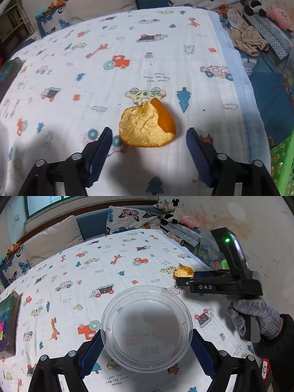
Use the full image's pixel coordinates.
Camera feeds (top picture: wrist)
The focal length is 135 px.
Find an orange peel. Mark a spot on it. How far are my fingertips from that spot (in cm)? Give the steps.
Where the fingertips would meet: pixel (150, 132), depth ~ 12.9 cm
Orange peel: pixel (147, 126), depth ~ 12.0 cm
Ahead = object depth - fingertip depth = 12.0 - 12.9 = -0.9 cm
Right of the fingertips ~ -0.3 cm
Down from the fingertips ~ -0.8 cm
Straight-line distance = sqrt(ahead**2 + right**2 + down**2) = sqrt((-0.9)**2 + (-0.3)**2 + (-0.8)**2) = 1.2 cm
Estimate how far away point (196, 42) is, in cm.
21.5
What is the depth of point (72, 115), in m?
0.16
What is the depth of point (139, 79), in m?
0.18
